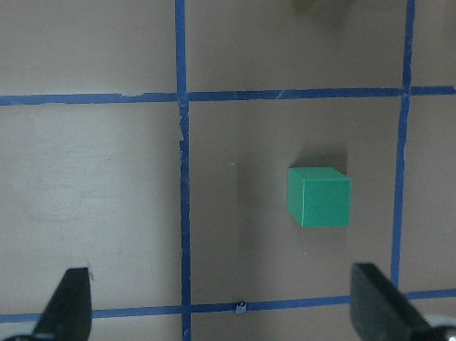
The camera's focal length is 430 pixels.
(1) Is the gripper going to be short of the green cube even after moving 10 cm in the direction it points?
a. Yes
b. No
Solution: a
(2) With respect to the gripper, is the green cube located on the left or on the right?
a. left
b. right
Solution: b
